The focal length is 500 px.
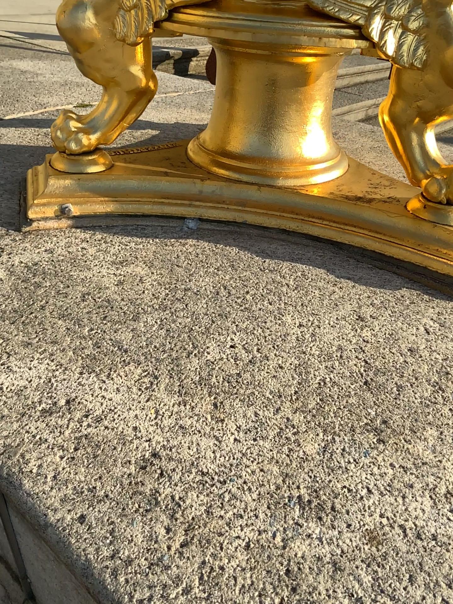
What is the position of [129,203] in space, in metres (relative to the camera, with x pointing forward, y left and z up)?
(0.87, 0.17, 0.16)

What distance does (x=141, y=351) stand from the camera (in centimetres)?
60

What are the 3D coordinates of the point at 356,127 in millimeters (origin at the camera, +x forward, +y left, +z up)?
(1438, -374, 481)

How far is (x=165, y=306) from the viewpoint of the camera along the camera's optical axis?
0.68 metres

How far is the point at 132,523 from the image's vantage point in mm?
425

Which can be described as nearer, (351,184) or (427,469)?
(427,469)

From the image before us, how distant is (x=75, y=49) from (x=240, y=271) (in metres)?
0.43

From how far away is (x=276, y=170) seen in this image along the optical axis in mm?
894

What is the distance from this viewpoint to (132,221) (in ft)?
2.85

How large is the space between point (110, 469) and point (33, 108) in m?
1.26

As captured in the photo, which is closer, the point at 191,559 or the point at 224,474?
the point at 191,559

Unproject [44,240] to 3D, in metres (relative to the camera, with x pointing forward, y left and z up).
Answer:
(0.81, 0.29, 0.09)

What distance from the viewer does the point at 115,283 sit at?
0.72 metres

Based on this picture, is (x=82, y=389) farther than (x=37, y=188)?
No

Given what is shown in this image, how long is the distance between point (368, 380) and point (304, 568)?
0.24 metres

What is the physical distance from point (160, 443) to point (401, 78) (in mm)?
609

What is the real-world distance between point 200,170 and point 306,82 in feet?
0.77

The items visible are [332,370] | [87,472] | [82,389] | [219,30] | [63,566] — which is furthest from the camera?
[63,566]

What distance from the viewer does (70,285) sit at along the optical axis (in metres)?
0.71

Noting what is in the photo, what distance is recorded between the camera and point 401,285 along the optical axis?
0.76 m

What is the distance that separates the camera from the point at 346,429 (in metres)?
0.52

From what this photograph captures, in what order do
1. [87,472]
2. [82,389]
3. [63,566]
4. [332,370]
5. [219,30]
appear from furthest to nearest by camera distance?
[63,566], [219,30], [332,370], [82,389], [87,472]

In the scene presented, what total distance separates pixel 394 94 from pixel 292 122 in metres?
0.18
